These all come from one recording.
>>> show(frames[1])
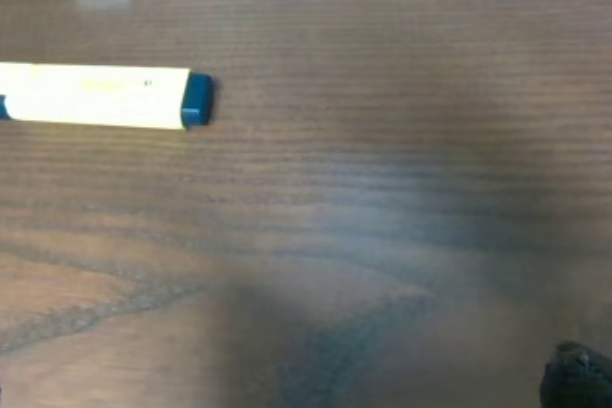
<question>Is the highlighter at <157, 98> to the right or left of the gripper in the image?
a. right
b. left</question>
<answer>b. left</answer>
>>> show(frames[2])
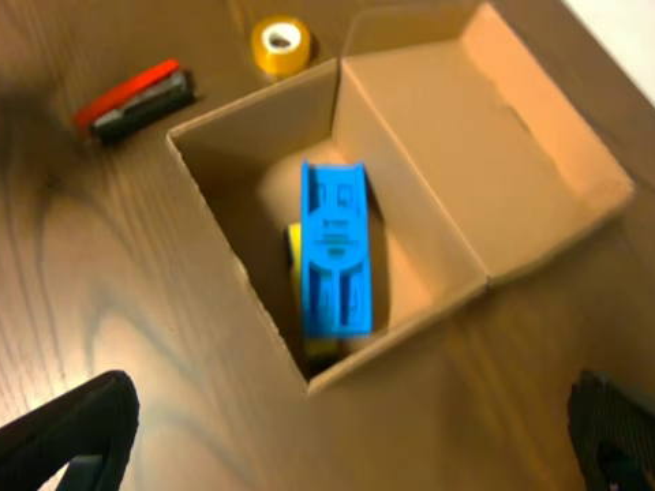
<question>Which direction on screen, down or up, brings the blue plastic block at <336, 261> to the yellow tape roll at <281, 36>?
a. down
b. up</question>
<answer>b. up</answer>
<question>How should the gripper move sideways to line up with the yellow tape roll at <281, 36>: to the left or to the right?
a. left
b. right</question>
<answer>a. left</answer>
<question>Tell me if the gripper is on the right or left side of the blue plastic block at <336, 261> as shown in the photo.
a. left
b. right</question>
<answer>b. right</answer>
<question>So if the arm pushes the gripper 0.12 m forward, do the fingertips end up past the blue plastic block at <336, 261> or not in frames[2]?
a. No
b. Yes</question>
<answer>a. No</answer>
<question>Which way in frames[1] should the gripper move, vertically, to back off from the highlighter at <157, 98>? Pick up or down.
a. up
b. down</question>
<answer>b. down</answer>
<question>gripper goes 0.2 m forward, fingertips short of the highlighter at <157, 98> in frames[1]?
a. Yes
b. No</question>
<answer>b. No</answer>
